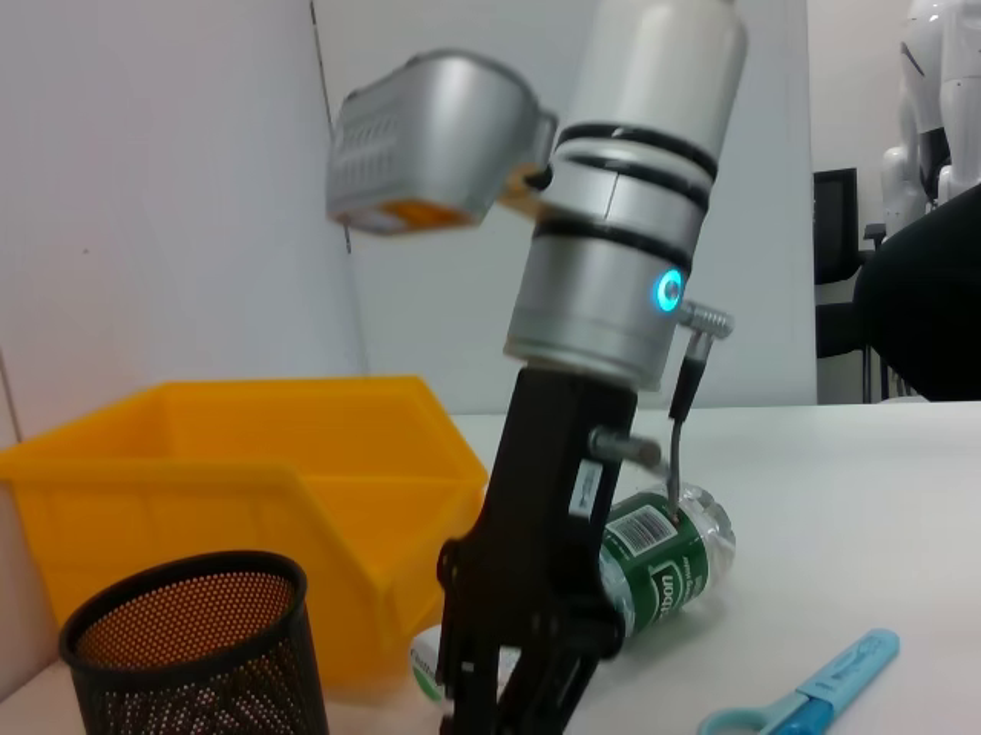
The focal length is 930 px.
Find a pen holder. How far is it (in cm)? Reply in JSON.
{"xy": [178, 627], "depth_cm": 35.8}
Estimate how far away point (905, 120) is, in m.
2.04
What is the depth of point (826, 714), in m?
0.38
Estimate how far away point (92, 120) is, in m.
0.55
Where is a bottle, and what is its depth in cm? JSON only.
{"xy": [659, 565], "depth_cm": 43.9}
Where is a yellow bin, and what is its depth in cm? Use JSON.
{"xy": [348, 478], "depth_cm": 55.2}
